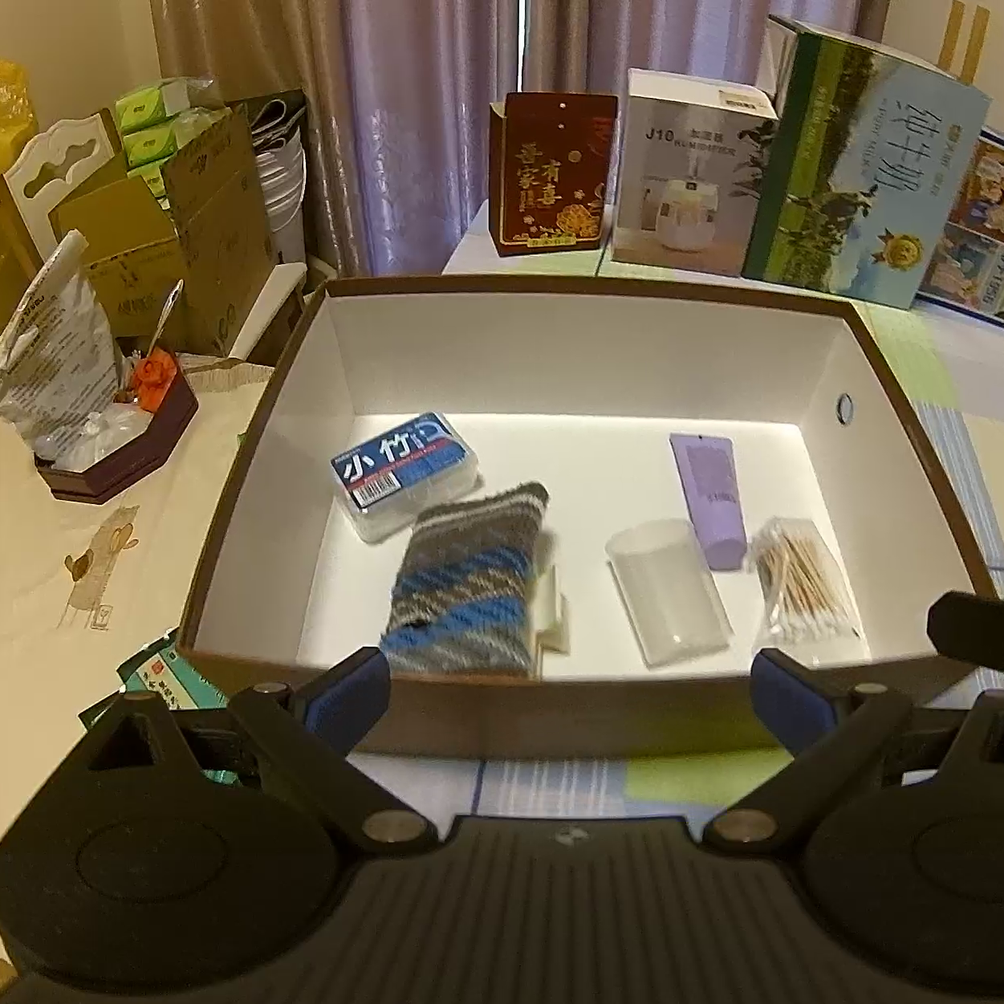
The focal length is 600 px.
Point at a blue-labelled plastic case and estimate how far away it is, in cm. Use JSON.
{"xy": [404, 473], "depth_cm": 34.5}
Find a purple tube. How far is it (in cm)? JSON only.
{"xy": [712, 497], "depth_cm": 35.6}
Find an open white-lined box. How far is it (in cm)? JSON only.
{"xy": [570, 351], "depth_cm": 37.6}
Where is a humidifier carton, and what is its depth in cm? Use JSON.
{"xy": [691, 172], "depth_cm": 47.3}
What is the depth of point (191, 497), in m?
0.702
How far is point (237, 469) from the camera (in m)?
0.236
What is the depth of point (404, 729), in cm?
23.5
